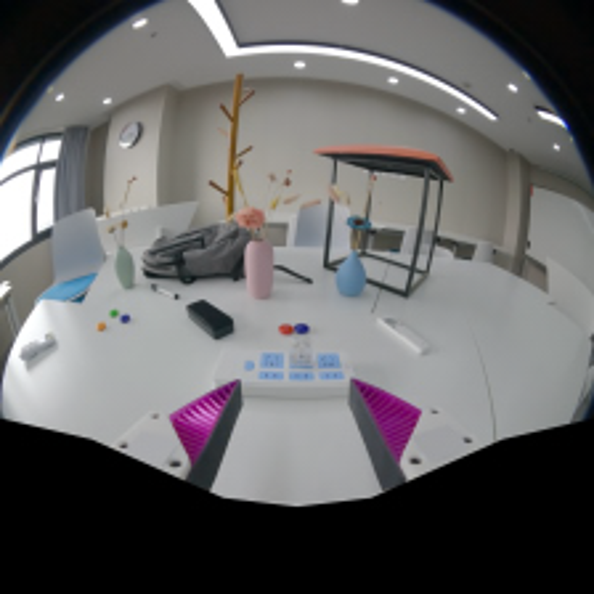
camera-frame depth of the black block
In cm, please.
About 45.9cm

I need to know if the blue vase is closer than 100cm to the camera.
Yes

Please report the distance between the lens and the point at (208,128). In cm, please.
About 214.8cm

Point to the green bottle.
(123,269)

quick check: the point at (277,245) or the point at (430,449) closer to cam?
The point at (430,449)

